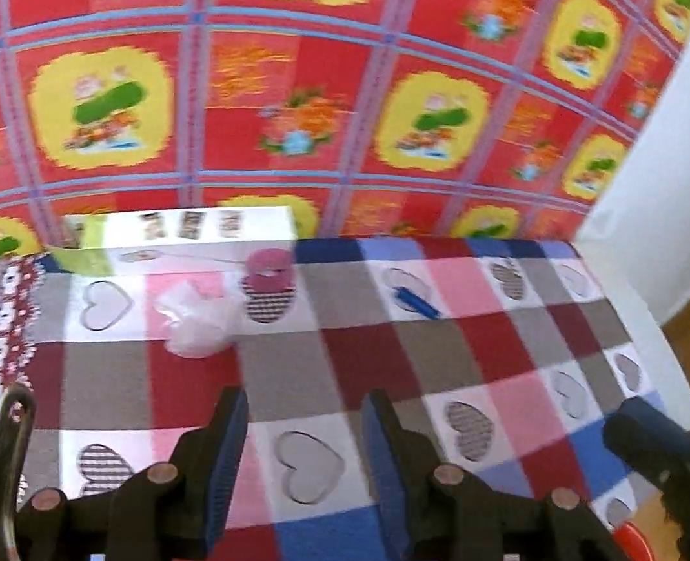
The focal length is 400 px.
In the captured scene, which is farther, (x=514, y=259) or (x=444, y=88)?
(x=514, y=259)

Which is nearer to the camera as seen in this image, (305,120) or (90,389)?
(90,389)

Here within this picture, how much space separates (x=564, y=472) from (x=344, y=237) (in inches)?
13.29

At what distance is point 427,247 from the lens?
0.454 metres

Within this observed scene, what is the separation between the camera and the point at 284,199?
14.65 inches

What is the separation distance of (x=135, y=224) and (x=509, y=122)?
37.8cm

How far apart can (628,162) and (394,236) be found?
0.406 metres

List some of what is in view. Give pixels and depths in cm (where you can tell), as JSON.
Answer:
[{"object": "crumpled clear plastic wrapper", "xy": [197, 319]}, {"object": "checked heart-pattern cloth", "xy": [291, 365], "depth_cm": 31.4}]

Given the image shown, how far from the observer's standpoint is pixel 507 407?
0.339 meters

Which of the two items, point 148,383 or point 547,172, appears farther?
point 547,172

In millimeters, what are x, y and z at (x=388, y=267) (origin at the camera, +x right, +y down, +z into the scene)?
(46, -14, 416)

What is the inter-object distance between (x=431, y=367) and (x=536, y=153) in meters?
0.281

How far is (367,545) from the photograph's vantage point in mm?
232

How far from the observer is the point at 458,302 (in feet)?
1.347

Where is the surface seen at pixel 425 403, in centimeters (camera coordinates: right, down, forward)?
(7.0, 10.3, 32.0)

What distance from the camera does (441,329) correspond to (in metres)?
0.380

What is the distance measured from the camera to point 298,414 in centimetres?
28.7

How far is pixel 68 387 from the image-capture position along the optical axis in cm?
24.2
